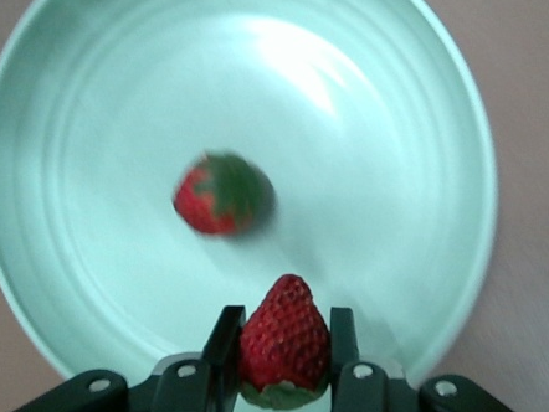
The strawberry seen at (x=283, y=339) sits 13.2 cm from the camera.
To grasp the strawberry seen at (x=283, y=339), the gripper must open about 2.6 cm.
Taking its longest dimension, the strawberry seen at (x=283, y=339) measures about 4.0 cm.
